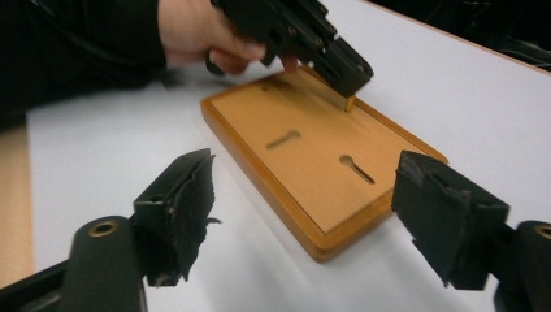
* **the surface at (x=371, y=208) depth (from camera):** 0.174m
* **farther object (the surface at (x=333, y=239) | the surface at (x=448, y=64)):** the surface at (x=448, y=64)
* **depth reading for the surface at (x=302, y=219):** 0.169m
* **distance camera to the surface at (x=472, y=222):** 0.068m
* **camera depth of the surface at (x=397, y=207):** 0.103m
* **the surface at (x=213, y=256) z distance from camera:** 0.174m
